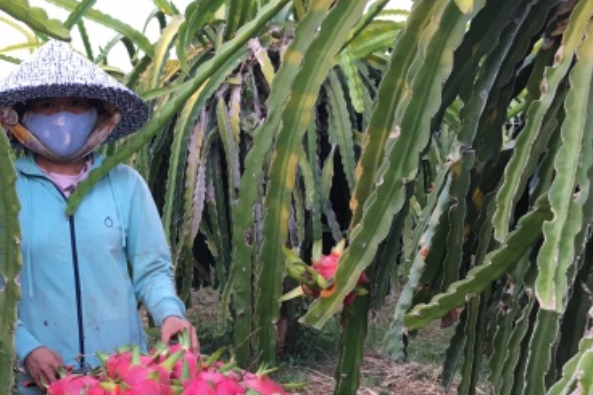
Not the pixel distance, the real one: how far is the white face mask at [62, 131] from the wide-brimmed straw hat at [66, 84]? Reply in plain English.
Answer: The straight-line distance between the white face mask at [62, 131] and the wide-brimmed straw hat at [66, 84] is 13 cm.
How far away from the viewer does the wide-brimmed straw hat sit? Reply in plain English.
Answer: Judging by eye, the wide-brimmed straw hat is 335 cm from the camera.
